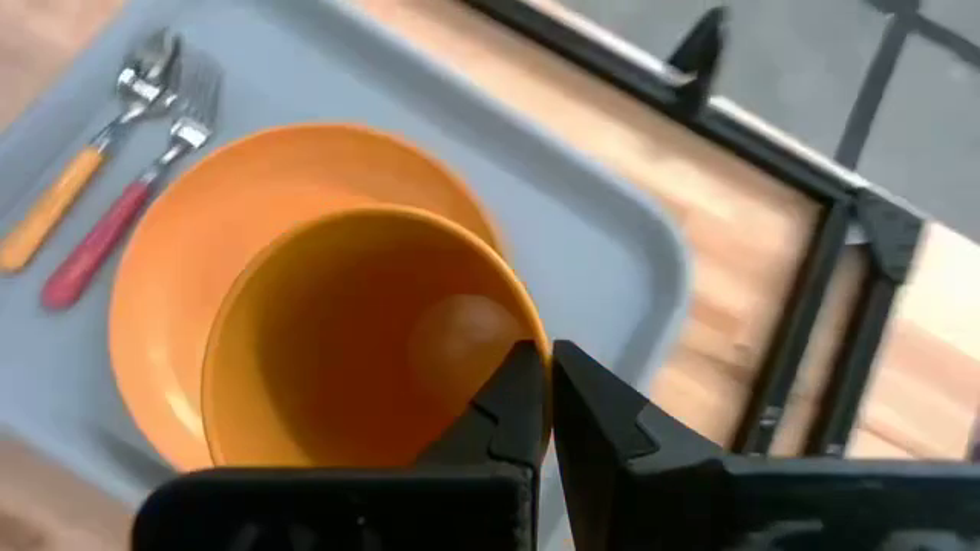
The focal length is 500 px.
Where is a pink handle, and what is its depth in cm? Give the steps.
Pixel: (69, 280)
Edges: (47, 307), (149, 188)
Size in the image = √((149 − 47)² + (307 − 188)²) = 157 px
Actual size ≈ 10.2 cm
Distance = focal length × actual size ÷ size in the image = 500 × 10.2 ÷ 157 = 32.5 cm
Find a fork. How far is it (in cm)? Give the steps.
Pixel: (199, 86)
Edges: (69, 305), (216, 64)
Size in the image = √((216 − 69)² + (305 − 64)²) = 282 px
Actual size ≈ 20.1 cm
Distance = focal length × actual size ÷ size in the image = 500 × 20.1 ÷ 282 = 35.6 cm
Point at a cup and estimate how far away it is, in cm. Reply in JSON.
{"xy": [375, 316], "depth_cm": 14.9}
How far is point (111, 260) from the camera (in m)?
0.343
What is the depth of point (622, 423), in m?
0.068
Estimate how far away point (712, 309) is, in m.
0.400
